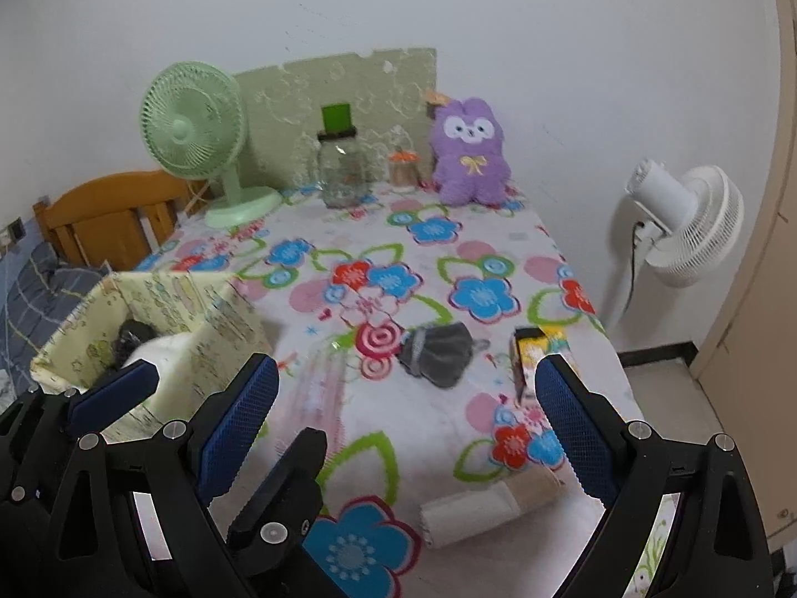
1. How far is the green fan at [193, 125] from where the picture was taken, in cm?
44.2 centimetres.
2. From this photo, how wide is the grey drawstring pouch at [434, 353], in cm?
5.4 centimetres or so.
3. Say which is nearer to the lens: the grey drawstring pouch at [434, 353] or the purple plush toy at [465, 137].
The grey drawstring pouch is in front.
